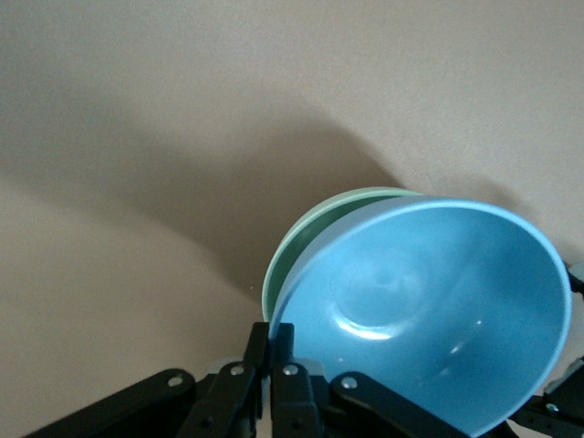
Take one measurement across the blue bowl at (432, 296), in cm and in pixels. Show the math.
Actual size ≈ 12.3 cm
Edge pixels: (304, 250), (560, 351)
Apparent size = √((560 − 304)² + (351 − 250)²) = 275 px
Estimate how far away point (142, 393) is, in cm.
10.4
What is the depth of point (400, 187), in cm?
23.8
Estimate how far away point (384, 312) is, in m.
0.202
